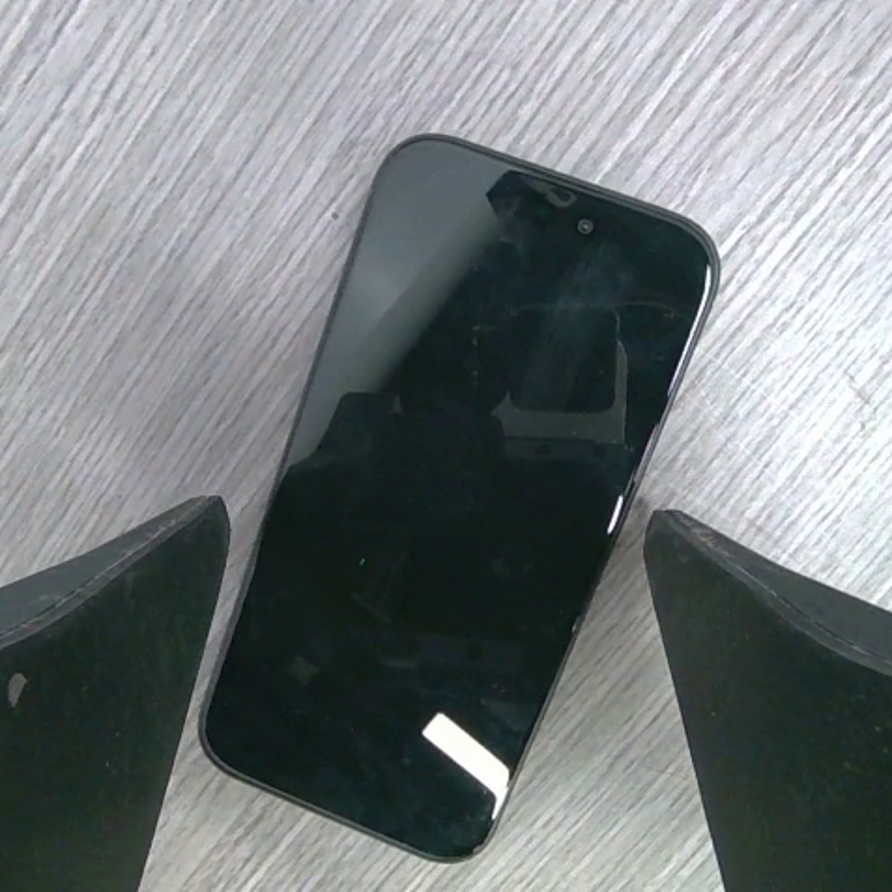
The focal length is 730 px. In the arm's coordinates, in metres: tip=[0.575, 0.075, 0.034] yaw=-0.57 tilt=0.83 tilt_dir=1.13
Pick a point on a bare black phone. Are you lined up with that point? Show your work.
Bare black phone: pixel (460, 498)
Where the gripper would land if lowered vertically: (438, 524)
Error right in the picture: about 0.005 m
Error up in the picture: about 0.005 m
Picture right, in the arm's axes = (cos(yaw), sin(yaw)) = (cos(-0.57), sin(-0.57)) = (0.842, -0.540)
Picture up, in the arm's axes = (-sin(yaw), cos(yaw)) = (0.540, 0.842)
Move = error right * picture right + error up * picture up = 0.005 * (0.842, -0.540) + 0.005 * (0.540, 0.842) = (0.007, 0.002) m
Goal = tip + move = (0.575, 0.075) + (0.007, 0.002) = (0.582, 0.077) m
Length of the move = sqrt(0.007^2 + 0.002^2) = 0.007 m
Lined up (within 0.02 m)? 0.007 < 0.02, so yes
